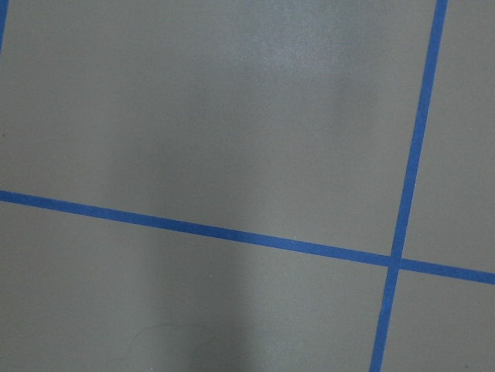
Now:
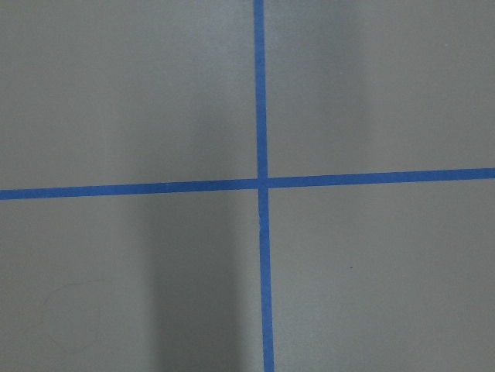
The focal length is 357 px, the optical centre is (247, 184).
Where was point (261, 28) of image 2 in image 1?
[430, 97]
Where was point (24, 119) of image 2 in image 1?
[147, 137]
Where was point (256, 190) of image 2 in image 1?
[386, 268]
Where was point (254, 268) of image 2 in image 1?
[365, 347]
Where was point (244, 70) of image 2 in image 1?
[401, 138]
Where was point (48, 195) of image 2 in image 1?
[159, 225]
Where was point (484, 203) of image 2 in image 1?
out of view
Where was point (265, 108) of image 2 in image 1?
[415, 185]
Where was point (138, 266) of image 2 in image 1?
[243, 321]
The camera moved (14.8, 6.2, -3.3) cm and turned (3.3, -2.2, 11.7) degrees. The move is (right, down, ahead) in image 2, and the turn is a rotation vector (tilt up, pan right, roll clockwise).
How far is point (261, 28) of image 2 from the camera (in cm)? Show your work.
Same point in image 1: (430, 97)
Lens distortion: small
Corrected for the turn = (430, 97) rotated by (-3.3, 2.2, -11.7) degrees = (425, 80)
Shift in x = 425 - 261 = 164 px
Pixels from centre = 425 - 247 = 178 px
Depth = (focal length · move right - pixels from centre · move ahead) / shift = (357 · 14.8 - 178 · (-3.3)) / 164 = (5283.6 - (-587.4)) / 164 = 5871 / 164 = 35.8 cm
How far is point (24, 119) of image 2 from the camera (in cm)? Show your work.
Same point in image 1: (147, 137)
Lens distortion: small
Corrected for the turn = (147, 137) rotated by (-3.3, 2.2, -11.7) degrees = (157, 178)
Shift in x = 157 - 24 = 133 px
Pixels from centre = 157 - 247 = -90 px
Depth = (focal length · move right - pixels from centre · move ahead) / shift = (357 · 14.8 - (-90) · (-3.3)) / 133 = (5283.6 - 297) / 133 = 4986.6 / 133 = 37.5 cm
